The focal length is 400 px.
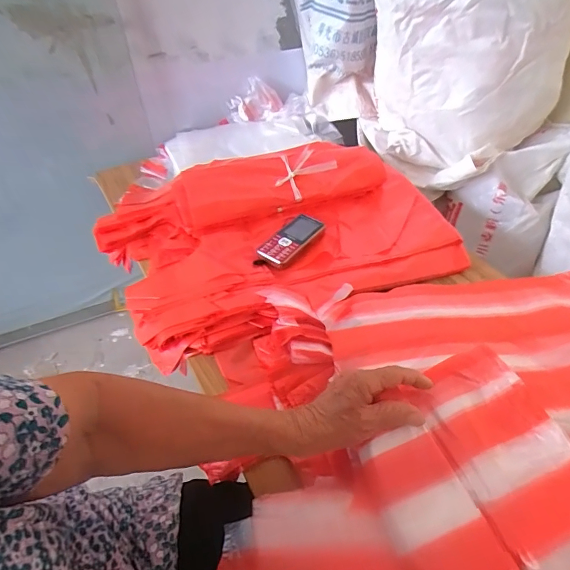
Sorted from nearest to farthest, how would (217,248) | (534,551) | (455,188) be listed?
(534,551) < (217,248) < (455,188)

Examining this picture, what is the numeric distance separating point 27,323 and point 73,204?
0.364 m

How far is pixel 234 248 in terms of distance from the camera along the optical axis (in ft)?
2.061

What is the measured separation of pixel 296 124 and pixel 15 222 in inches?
29.74

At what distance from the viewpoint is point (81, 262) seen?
1095 millimetres

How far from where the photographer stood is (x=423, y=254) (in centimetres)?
62.5

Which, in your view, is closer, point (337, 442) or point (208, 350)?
point (337, 442)

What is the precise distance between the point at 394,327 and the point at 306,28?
65.0cm

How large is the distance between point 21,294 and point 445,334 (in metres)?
1.102

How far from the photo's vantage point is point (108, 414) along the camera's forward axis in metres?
0.325

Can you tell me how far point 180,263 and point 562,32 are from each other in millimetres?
747

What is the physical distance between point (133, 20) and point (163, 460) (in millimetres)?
765

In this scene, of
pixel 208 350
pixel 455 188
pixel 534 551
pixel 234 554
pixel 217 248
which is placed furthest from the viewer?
pixel 455 188

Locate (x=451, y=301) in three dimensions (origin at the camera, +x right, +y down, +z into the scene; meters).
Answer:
(0.207, 0.021, 0.493)

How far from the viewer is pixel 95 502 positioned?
426 mm

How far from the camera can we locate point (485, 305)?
48.6cm

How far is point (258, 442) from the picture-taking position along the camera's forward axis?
0.354m

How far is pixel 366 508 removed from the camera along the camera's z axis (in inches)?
14.24

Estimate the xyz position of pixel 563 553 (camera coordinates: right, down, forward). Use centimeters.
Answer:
(21.5, 20.7, 30.6)

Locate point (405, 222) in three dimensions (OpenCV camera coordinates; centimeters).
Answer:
(20.2, -10.5, 66.5)

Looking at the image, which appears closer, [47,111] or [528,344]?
[528,344]

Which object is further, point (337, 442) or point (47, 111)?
point (47, 111)

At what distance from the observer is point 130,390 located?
34.1cm
